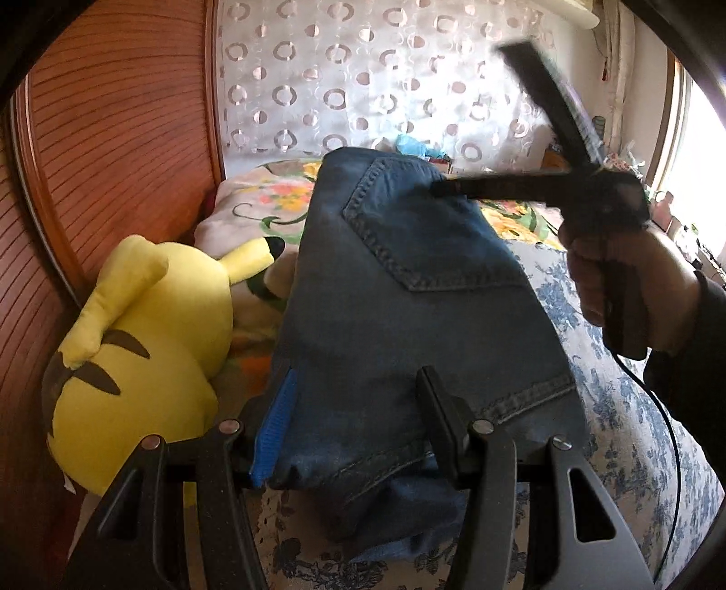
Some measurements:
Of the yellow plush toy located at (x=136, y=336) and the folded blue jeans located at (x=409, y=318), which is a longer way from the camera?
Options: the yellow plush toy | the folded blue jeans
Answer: the yellow plush toy
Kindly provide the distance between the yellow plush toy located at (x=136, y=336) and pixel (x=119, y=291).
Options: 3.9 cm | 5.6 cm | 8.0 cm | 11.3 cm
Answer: 5.6 cm
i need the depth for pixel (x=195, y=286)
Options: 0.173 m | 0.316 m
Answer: 0.316 m
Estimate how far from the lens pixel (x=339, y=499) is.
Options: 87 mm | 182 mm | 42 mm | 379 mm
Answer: 87 mm
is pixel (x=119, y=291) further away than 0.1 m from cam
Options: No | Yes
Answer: Yes
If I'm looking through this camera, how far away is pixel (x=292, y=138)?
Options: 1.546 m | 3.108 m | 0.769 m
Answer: 1.546 m
